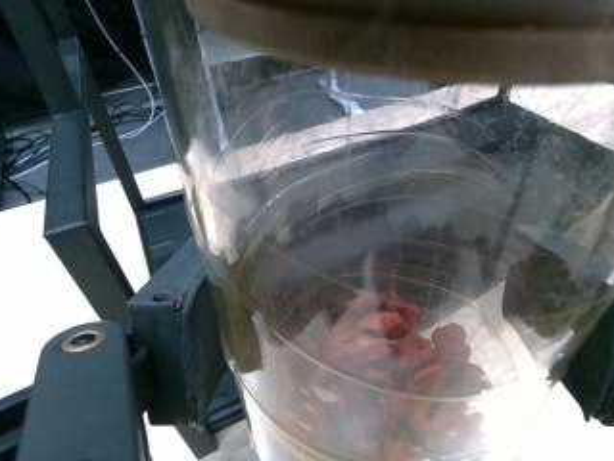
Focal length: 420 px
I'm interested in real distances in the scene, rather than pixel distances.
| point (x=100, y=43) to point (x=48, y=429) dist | 2275 millimetres. |
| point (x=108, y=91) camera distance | 2092 millimetres. |
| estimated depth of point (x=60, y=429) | 52 millimetres. |
